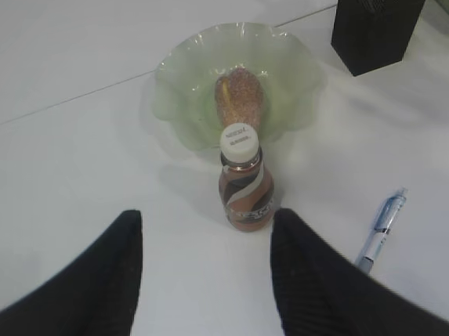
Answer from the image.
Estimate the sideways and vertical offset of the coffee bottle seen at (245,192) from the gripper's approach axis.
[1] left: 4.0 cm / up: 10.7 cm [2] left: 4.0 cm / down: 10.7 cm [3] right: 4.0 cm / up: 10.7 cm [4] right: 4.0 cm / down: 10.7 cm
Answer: 4
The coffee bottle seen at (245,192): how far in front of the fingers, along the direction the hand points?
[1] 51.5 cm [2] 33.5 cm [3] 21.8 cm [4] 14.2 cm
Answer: 3
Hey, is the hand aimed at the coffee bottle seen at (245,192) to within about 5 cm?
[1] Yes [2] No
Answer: 2
